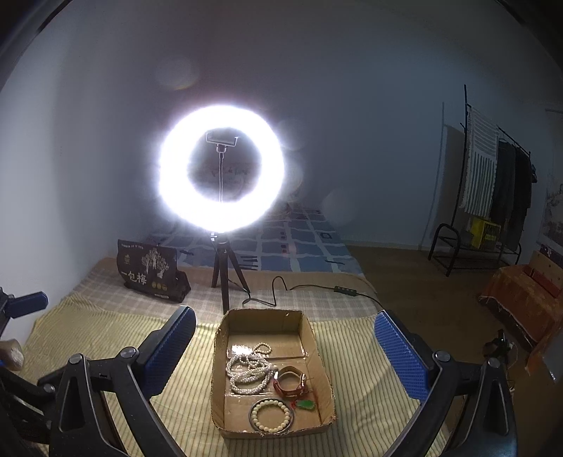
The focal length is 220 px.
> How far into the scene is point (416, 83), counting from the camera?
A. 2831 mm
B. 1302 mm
B.
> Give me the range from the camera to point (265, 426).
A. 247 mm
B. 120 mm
A.
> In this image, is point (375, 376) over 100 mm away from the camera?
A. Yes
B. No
A.
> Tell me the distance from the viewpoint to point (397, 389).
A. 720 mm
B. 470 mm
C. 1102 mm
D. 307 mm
D.
